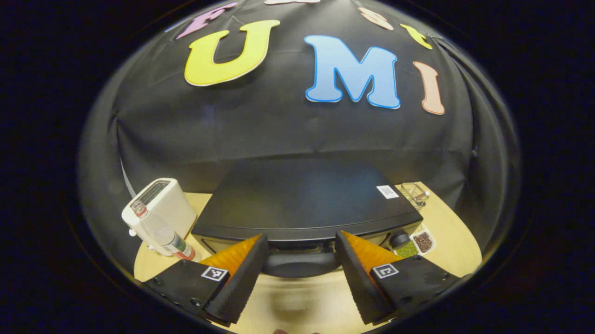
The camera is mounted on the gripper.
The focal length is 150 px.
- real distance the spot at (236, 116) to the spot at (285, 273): 0.451 meters
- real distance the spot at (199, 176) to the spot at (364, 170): 0.556 meters
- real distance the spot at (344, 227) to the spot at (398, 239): 0.100 meters
